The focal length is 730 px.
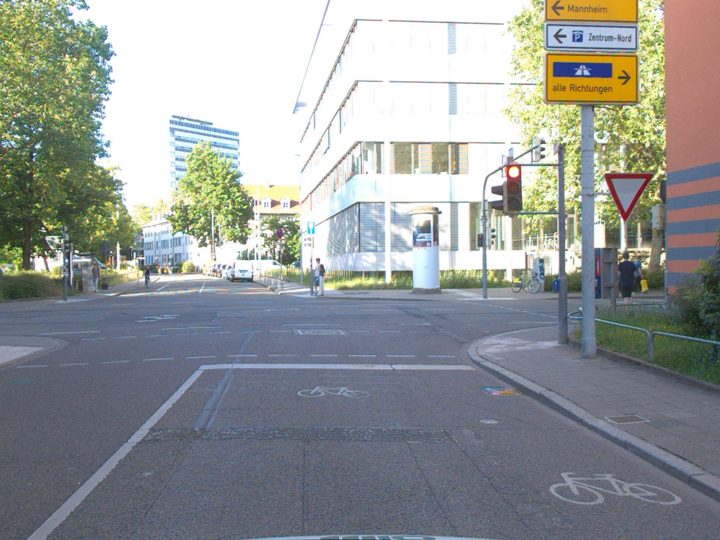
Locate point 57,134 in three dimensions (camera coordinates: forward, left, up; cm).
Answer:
(3437, 1447, 619)

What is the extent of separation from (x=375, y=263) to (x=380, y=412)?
39366mm

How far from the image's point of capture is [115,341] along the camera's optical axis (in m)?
15.7

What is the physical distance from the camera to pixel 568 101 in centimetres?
1131

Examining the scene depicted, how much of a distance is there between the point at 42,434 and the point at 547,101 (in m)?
8.11

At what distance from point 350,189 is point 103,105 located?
62.6 feet

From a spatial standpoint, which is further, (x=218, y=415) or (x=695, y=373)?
(x=695, y=373)

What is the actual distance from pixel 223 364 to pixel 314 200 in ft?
216

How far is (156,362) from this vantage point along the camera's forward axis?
11974mm

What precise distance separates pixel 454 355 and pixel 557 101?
4.44 meters

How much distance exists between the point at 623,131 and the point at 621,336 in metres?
28.5

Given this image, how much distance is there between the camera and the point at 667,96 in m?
17.4

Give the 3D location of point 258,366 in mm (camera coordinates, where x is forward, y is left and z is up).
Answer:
(11063, 1559, -1410)

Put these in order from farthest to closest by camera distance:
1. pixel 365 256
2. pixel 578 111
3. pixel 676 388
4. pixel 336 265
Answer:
pixel 336 265
pixel 365 256
pixel 578 111
pixel 676 388

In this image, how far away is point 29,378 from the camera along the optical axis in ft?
35.7

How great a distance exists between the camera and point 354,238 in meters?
49.3

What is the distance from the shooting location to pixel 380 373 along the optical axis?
10661 millimetres

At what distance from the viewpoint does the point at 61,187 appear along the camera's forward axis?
124ft

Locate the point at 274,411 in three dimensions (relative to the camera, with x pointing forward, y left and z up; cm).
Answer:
(769, 91, -143)

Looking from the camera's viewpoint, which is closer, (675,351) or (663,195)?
(675,351)

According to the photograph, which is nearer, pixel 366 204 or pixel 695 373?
pixel 695 373

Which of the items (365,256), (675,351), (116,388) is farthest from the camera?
(365,256)

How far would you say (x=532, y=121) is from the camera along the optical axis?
32.3 meters
